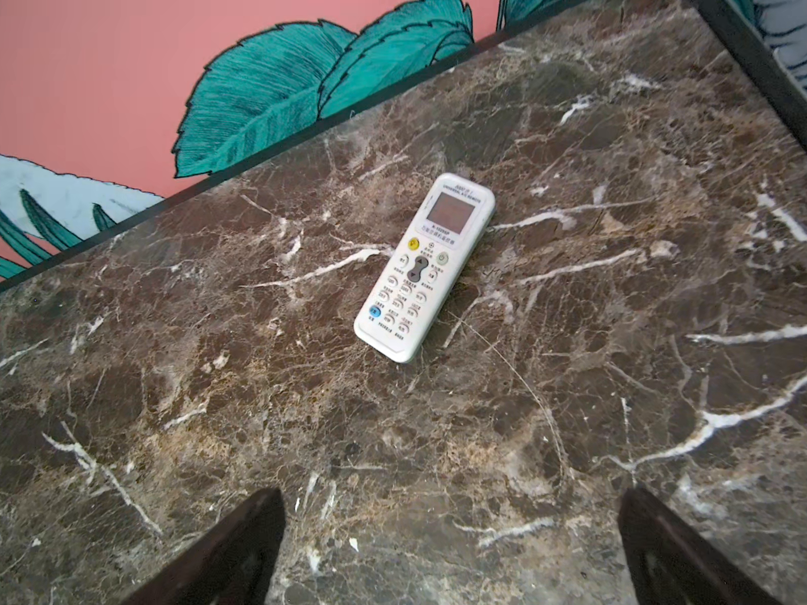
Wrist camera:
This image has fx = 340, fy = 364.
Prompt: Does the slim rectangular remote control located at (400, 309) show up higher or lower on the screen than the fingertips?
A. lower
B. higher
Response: B.

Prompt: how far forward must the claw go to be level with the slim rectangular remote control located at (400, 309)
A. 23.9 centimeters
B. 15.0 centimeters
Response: B.

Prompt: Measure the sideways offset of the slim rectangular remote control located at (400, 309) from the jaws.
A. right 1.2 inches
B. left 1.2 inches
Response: B.

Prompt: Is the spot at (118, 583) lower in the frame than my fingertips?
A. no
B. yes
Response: B.

